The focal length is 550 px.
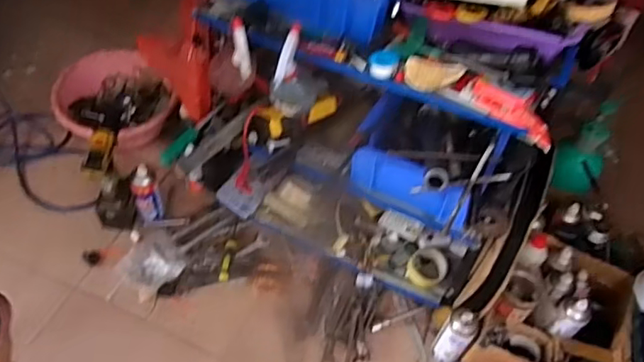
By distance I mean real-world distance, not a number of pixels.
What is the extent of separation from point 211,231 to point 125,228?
0.209m

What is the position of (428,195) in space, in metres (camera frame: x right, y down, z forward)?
(0.203, 0.028, 1.055)

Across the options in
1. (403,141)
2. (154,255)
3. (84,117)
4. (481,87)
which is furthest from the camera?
(84,117)

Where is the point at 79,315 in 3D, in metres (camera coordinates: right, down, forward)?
(-0.546, 0.303, 1.251)

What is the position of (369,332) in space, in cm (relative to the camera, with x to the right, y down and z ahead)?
(10.7, 34.3, 125.7)

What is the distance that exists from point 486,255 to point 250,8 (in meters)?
0.652

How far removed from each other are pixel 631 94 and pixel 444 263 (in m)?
1.176

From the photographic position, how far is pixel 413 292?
50.80 inches

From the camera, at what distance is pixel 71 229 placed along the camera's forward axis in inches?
53.52

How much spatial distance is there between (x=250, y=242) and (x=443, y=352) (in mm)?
518

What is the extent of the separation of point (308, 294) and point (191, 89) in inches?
20.79

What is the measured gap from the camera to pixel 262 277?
130.1cm

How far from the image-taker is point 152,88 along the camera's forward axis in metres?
1.614

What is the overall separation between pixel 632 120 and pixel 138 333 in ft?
5.809

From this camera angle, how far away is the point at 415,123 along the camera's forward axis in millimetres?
1186

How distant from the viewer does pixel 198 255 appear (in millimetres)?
1345

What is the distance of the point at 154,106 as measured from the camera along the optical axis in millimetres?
1515

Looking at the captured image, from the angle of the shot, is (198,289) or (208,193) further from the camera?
(208,193)

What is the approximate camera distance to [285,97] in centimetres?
97.0

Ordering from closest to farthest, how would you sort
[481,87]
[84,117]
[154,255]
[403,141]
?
[481,87]
[403,141]
[154,255]
[84,117]

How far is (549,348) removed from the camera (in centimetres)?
117.8

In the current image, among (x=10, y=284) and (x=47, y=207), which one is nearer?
(x=10, y=284)
